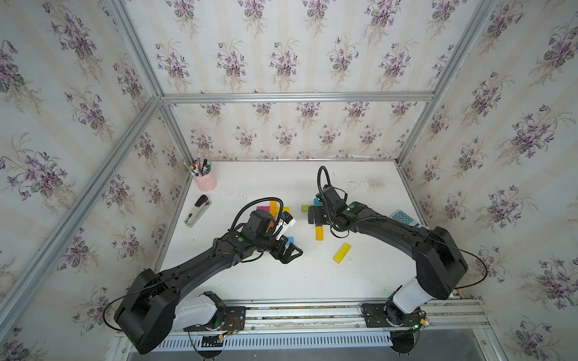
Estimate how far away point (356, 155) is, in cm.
128.2
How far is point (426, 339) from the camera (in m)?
0.714
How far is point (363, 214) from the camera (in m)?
0.604
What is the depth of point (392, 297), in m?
0.658
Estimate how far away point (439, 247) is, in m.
0.502
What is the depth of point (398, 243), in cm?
51.6
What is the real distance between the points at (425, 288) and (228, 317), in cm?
60.5
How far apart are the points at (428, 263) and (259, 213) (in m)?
0.434
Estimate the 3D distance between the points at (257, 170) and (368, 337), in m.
0.895
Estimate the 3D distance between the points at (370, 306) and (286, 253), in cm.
36.5
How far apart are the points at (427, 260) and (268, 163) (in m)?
0.959
